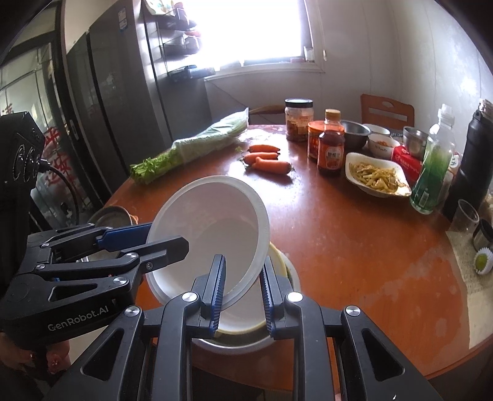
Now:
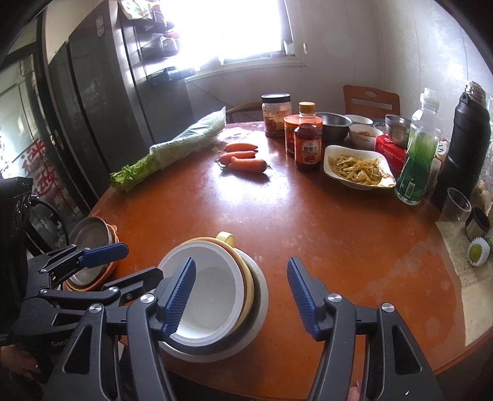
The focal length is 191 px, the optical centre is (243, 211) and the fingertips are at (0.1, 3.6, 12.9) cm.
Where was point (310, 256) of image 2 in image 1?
[334, 256]
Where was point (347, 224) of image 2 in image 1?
[367, 228]
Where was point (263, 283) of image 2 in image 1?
[295, 278]
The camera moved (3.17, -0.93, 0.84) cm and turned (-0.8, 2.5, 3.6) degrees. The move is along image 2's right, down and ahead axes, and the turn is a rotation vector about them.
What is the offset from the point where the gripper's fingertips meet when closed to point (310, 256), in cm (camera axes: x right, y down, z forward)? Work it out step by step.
Same point in image 1: (334, 256)
Lens distortion: too large to triangulate
Depth ≈ 25.3 cm
Right of the camera ≈ 9.6 cm
Down from the camera ≈ 6.5 cm
Offset = (right, down, depth) - fingertips = (9.6, 6.5, 25.3) - (0.1, 3.6, 12.9) = (9.5, 2.9, 12.4) cm
Would the fingertips close on that exact spot? no
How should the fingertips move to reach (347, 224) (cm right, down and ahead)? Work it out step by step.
Same point in image 1: (367, 228)
Lens distortion: too large to triangulate
Depth ≈ 28.3 cm
Right of the camera ≈ 17.4 cm
Down from the camera ≈ 2.3 cm
Offset = (right, down, depth) - fingertips = (17.4, 2.3, 28.3) - (0.1, 3.6, 12.9) = (17.3, -1.3, 15.4) cm
Would the fingertips close on that exact spot? no
